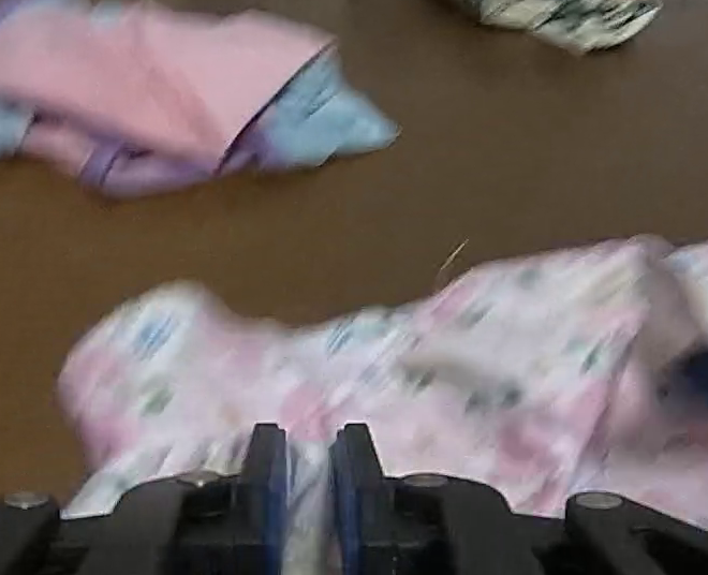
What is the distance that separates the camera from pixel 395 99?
42.6 cm

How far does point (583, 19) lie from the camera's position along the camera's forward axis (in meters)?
0.563

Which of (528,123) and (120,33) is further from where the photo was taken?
(528,123)

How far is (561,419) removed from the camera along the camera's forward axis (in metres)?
0.174

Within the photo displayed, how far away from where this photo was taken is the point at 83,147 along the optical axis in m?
0.320

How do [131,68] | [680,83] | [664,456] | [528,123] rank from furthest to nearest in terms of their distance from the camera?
[680,83] → [528,123] → [131,68] → [664,456]

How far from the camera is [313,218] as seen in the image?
0.315 meters

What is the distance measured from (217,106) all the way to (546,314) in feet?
0.623

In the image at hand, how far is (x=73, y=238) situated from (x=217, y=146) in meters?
0.072

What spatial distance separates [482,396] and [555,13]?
1.505 ft

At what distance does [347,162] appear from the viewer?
14.08 inches

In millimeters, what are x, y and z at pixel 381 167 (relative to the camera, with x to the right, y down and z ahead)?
(12, -54, 356)

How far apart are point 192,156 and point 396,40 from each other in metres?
0.242

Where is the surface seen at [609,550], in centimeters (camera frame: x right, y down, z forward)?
(2.9, 3.0, 8.5)

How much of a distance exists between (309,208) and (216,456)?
0.174m

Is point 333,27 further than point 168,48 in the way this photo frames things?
Yes

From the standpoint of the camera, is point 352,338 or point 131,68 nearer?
point 352,338

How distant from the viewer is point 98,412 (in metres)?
0.169

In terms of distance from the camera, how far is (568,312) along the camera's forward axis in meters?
0.191

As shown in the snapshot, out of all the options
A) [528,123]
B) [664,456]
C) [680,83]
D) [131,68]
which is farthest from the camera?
[680,83]

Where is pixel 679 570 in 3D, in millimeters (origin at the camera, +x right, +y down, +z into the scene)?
(39, 33, 85)

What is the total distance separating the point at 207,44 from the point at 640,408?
0.253 metres

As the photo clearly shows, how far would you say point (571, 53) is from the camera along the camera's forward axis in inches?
21.15
